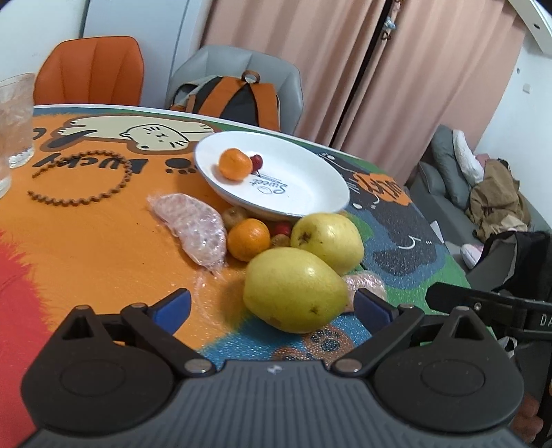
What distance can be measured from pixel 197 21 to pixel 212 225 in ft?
3.69

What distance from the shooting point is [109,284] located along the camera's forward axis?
17.1 centimetres

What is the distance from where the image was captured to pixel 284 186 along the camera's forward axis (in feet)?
1.15

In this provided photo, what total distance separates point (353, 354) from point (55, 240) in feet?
0.83

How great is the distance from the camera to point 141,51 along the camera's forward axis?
77.8cm

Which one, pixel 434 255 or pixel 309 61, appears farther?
pixel 309 61

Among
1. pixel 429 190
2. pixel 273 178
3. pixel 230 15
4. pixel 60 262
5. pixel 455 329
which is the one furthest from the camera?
pixel 429 190

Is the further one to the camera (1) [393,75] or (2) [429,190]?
(2) [429,190]

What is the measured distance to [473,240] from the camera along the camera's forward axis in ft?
4.36

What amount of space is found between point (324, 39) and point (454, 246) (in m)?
1.38

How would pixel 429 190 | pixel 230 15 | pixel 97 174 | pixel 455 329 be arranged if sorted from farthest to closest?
pixel 429 190, pixel 230 15, pixel 97 174, pixel 455 329

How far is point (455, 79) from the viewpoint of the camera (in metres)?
1.34

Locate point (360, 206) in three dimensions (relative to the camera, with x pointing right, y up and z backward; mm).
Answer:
(141, 36, -396)

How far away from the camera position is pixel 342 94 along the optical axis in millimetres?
1430

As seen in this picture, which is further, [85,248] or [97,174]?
[97,174]

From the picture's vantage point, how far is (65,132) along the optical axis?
0.31 meters

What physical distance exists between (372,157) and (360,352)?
193.4 centimetres

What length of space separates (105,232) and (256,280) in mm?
155

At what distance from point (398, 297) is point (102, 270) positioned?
30.0 cm

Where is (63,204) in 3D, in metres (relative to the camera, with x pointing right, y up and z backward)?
(-0.228, 0.027, -0.209)

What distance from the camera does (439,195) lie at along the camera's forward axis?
5.622ft

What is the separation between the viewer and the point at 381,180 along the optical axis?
0.52 metres

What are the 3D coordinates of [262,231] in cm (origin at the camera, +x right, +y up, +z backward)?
(-0.9, -0.2, -22.3)
